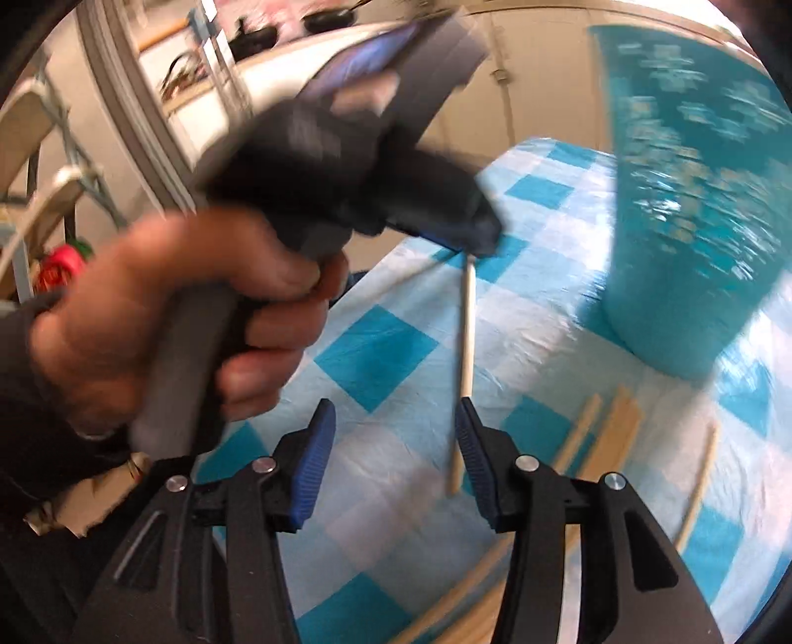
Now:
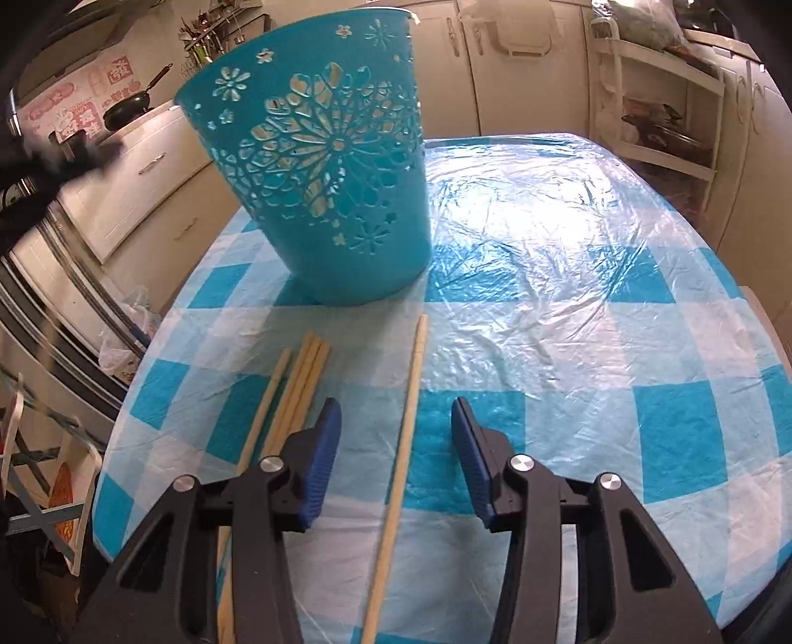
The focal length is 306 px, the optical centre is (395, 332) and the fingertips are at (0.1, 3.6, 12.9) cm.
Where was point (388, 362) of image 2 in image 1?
[681, 461]
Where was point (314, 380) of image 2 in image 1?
[626, 452]
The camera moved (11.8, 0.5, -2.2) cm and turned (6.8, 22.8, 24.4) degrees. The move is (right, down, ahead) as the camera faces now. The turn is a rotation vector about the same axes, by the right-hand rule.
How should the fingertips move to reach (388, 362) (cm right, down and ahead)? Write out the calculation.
In image 1: (681, 461)
Lens distortion: too large to triangulate
Estimated depth ≈ 15.6 cm
Right of the camera = (x - centre x) × depth / focal length = (388 - 395) × 15.6 / 306 = -0.4 cm
Down from the camera = (y - centre y) × depth / focal length = (362 - 332) × 15.6 / 306 = 1.5 cm
Offset = (right, down, depth) - fingertips = (-0.4, 1.5, 15.6) - (0.1, 3.6, 12.9) = (-0.5, -2.1, 2.7) cm
Is that point where the fingertips would close? no
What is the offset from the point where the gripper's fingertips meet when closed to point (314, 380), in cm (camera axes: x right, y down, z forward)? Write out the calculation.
In image 1: (626, 452)
Lens distortion: too large to triangulate
Estimated depth ≈ 15.6 cm
Right of the camera ≈ -4.3 cm
Down from the camera ≈ 2.5 cm
Offset = (right, down, depth) - fingertips = (-4.3, 2.5, 15.6) - (0.1, 3.6, 12.9) = (-4.4, -1.1, 2.7) cm
Is that point where the fingertips would close? no
